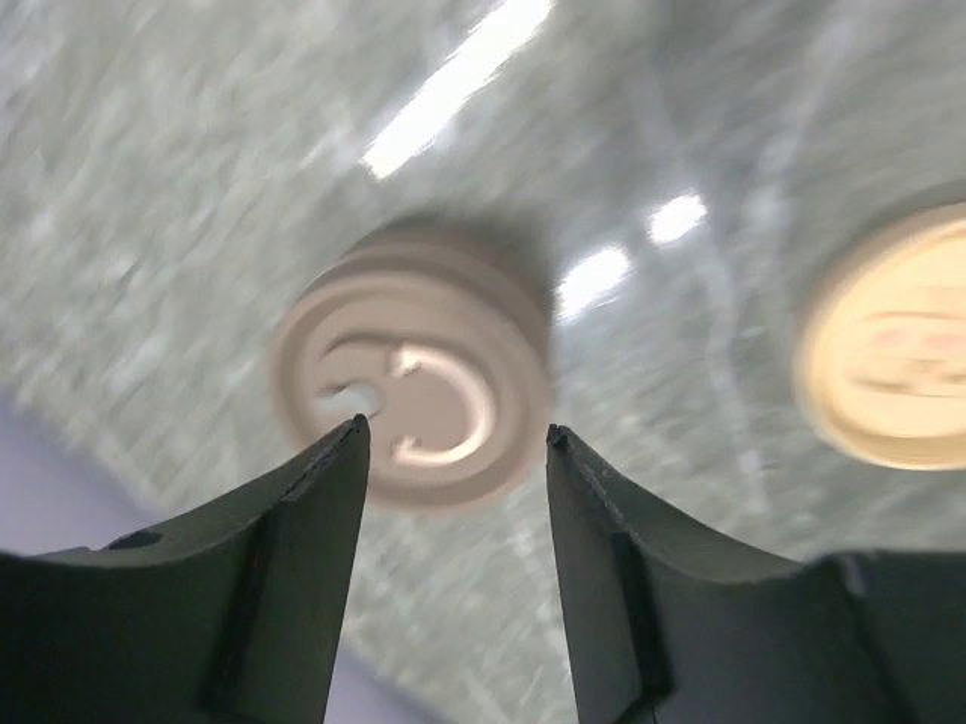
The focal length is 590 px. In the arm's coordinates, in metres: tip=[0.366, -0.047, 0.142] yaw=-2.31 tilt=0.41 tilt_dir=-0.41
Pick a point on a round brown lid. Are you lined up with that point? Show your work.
Round brown lid: at (417, 335)
Where the gripper would land: (494, 323)
Offset right in the image: about -0.029 m
Offset up in the image: about -0.007 m
Image right, in the arm's axes = (cos(yaw), sin(yaw)) = (cos(-2.31), sin(-2.31)) = (-0.674, -0.739)
Image up, in the arm's axes = (-sin(yaw), cos(yaw)) = (0.739, -0.674)
Move = offset right * image right + offset up * image up = -0.029 * (-0.674, -0.739) + (-0.007) * (0.739, -0.674) = (0.014, 0.026) m
Goal = tip + move = (0.366, -0.047) + (0.014, 0.026) = (0.380, -0.021) m
Length of the move = sqrt(0.014^2 + 0.026^2) = 0.030 m
Lined up (within 0.02 m)? 0.030 >= 0.02, so no
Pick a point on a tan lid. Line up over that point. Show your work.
Tan lid: at (883, 343)
Where the gripper would land: (494, 323)
Offset right in the image: about 0.160 m
Offset up in the image: about -0.022 m
Image right, in the arm's axes = (cos(yaw), sin(yaw)) = (cos(-2.31), sin(-2.31)) = (-0.674, -0.739)
Image up, in the arm's axes = (-sin(yaw), cos(yaw)) = (0.739, -0.674)
Move = offset right * image right + offset up * image up = 0.160 * (-0.674, -0.739) + (-0.022) * (0.739, -0.674) = (-0.124, -0.103) m
Goal = tip + move = (0.366, -0.047) + (-0.124, -0.103) = (0.242, -0.150) m
Length of the move = sqrt((-0.124)^2 + (-0.103)^2) = 0.161 m
Lined up before moving (within 0.02 m)? 0.161 >= 0.02, so no
